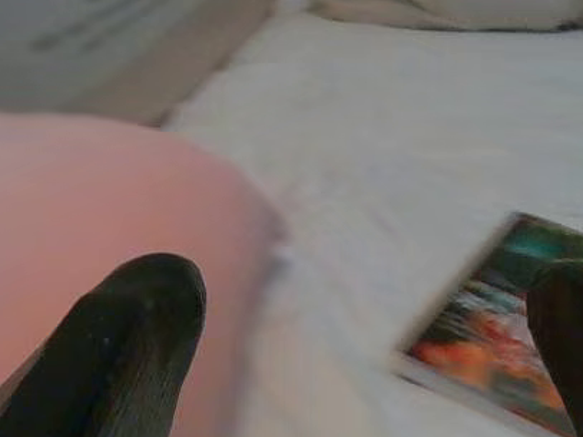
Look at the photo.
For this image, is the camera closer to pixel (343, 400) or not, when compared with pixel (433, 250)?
yes
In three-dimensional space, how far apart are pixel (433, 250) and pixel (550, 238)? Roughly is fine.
0.10 meters
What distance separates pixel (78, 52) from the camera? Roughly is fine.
0.58 meters
